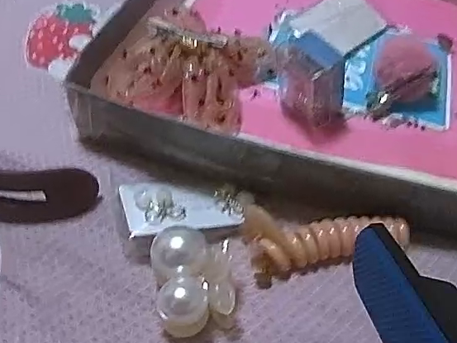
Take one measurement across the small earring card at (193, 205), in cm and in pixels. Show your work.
Physical size ≈ 5.4 cm
Edge pixels: (124, 221), (233, 197)
Size in pixels = √((233 - 124)² + (221 - 197)²) = 112 px
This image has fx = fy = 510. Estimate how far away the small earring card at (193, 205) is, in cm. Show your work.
Depth = focal length × physical size / size in pixels = 510 × 5.4 / 112 = 24.6 cm
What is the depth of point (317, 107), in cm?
26.5
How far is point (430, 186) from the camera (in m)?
0.197
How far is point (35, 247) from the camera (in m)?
0.232
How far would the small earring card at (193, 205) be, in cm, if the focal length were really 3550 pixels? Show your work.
Depth = focal length × physical size / size in pixels = 3550 × 5.4 / 112 = 171.2 cm
